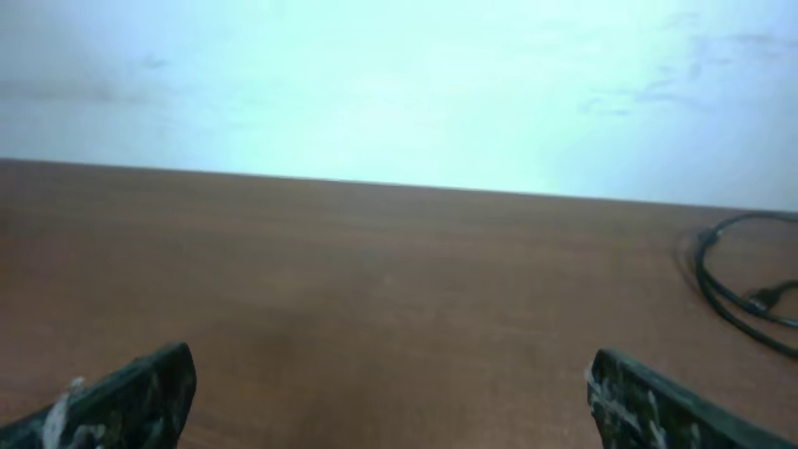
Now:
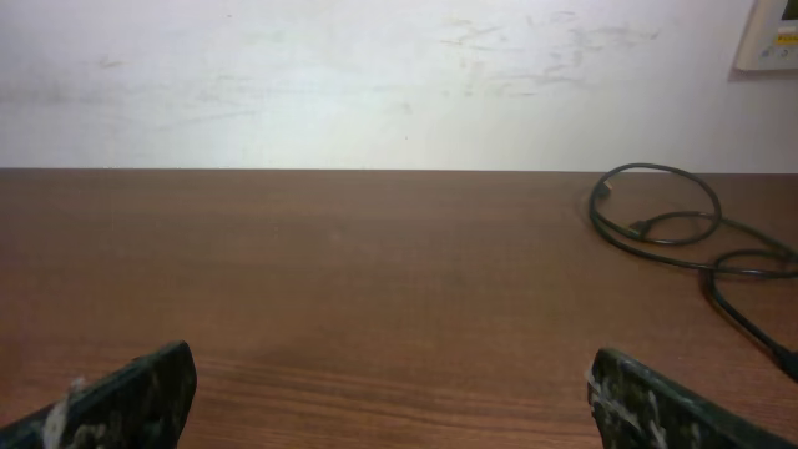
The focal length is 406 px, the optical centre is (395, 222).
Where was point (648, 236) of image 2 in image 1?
[775, 312]
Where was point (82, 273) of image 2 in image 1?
[125, 306]
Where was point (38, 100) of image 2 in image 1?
[89, 98]
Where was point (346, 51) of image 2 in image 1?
[409, 56]
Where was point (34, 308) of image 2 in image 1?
[76, 348]
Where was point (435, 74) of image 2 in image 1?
[512, 85]
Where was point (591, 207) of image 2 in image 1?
[698, 262]
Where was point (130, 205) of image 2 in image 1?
[176, 217]
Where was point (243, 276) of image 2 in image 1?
[289, 326]
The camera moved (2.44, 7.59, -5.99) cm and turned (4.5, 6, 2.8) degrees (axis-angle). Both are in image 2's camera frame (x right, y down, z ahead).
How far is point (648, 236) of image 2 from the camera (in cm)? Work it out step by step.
Same point in image 1: (775, 312)
Lens distortion: small
Without the rotation = (775, 312) rotated by (-4.5, -6, -2.8) degrees = (712, 320)
Shift in y = 320 - 236 = 84 px
Pixels from centre = 320 - 222 = 98 px
Depth = (focal length * move down - pixels from centre * move ahead) / shift = (406 * 7.59 - 98 * (-5.99)) / 84 = (3081.54 - (-587.02)) / 84 = 3668.56 / 84 = 43.7 cm
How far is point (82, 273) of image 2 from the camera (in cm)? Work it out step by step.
Same point in image 1: (125, 306)
Lens distortion: small
Without the rotation = (125, 306) rotated by (-4.5, -6, -2.8) degrees = (58, 364)
Shift in y = 364 - 273 = 91 px
Pixels from centre = 364 - 222 = 142 px
Depth = (focal length * move down - pixels from centre * move ahead) / shift = (406 * 7.59 - 142 * (-5.99)) / 91 = (3081.54 - (-850.58)) / 91 = 3932.12 / 91 = 43.2 cm
